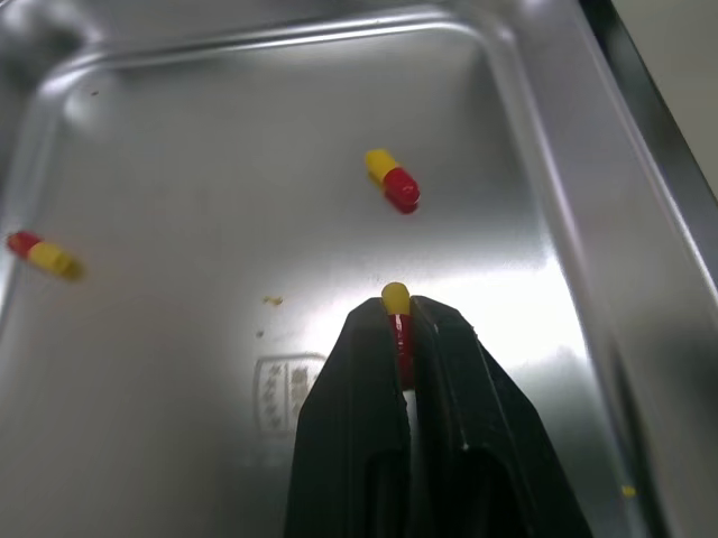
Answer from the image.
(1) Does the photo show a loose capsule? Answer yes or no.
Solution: yes
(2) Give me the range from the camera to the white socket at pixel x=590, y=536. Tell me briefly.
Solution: I'd need a view that shows the white socket, and this one doesn't.
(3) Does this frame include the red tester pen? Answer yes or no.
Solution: no
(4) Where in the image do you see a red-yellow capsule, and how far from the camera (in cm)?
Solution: x=396, y=303, 9.9 cm
